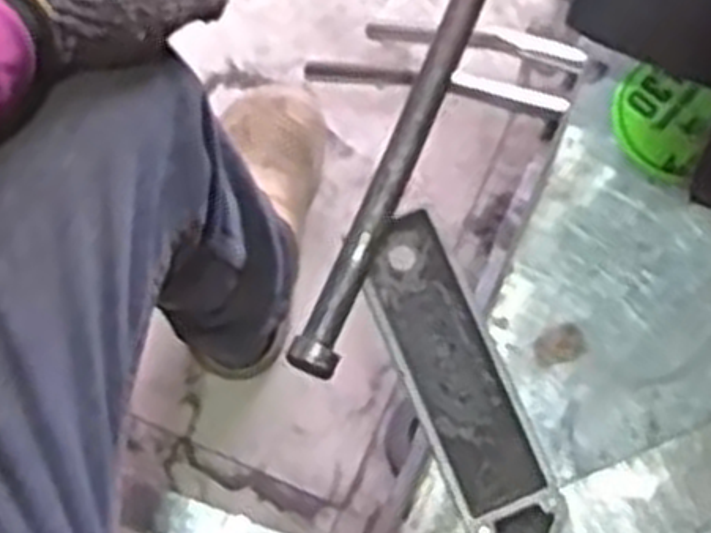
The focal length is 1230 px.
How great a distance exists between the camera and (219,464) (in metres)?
1.08

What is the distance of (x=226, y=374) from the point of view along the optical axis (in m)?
1.08

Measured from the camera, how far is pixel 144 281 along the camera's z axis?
25.25 inches

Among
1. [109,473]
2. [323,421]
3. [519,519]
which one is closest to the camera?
[519,519]

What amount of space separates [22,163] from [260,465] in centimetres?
53.4

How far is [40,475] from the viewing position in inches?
22.87

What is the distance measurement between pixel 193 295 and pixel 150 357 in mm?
221

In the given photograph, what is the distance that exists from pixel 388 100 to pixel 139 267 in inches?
21.46

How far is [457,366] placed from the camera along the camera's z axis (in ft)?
1.83

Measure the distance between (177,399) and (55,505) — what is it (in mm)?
514

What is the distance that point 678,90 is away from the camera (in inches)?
23.51

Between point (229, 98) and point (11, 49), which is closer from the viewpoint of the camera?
point (11, 49)

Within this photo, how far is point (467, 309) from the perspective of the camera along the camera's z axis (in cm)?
56.5

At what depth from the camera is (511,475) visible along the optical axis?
54.6 cm

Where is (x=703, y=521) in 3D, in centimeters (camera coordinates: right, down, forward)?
(15.7, 11.4, 54.9)

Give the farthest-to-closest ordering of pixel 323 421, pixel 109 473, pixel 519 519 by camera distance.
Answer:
1. pixel 323 421
2. pixel 109 473
3. pixel 519 519

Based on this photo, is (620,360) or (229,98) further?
(229,98)

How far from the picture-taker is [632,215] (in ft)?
1.91

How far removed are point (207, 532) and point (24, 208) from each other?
53.8 cm

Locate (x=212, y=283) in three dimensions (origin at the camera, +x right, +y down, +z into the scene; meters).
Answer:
(-0.104, 0.012, 0.895)

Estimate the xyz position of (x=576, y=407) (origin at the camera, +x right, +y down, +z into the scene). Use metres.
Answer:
(0.102, 0.065, 0.564)

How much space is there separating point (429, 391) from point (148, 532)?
0.58 meters

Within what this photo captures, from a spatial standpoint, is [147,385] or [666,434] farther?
[147,385]
